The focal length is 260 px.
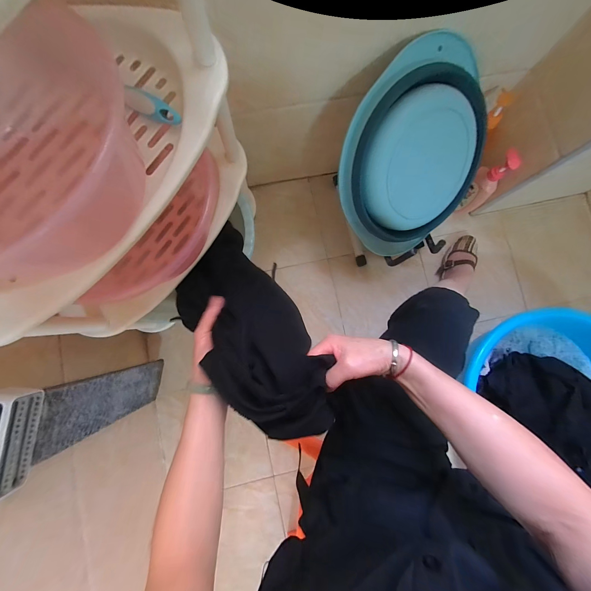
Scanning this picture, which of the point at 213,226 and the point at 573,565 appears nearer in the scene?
the point at 573,565

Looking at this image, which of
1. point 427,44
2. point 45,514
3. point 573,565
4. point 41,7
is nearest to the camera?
point 573,565

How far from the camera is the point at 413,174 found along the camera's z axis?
0.545 m

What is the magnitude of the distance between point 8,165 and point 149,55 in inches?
9.21

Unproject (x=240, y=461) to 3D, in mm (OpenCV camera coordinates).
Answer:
(-164, 495, 768)

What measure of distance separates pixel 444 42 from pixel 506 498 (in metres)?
0.715

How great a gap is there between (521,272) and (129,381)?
116.5 centimetres

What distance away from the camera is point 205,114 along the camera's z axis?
325mm

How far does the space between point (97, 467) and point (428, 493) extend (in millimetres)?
610

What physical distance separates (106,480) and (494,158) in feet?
3.978

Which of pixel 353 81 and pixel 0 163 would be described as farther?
pixel 353 81

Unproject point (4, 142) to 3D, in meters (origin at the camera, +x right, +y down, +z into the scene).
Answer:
(-0.380, -0.199, 0.336)

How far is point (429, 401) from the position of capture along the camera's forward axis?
0.303 metres

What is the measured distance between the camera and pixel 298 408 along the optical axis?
0.297 m

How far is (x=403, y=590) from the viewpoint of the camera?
20.1cm

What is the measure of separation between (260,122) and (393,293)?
23.76 inches

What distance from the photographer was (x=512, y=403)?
2.019ft

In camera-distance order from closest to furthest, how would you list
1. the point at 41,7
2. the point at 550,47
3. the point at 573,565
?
the point at 573,565 < the point at 41,7 < the point at 550,47

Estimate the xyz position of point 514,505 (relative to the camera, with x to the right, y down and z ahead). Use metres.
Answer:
(0.220, 0.211, 0.258)

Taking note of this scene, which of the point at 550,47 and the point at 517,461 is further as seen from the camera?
the point at 550,47

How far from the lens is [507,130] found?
0.658 m

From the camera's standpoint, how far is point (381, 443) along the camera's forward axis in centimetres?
42.2

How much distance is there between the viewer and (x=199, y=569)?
0.920 feet
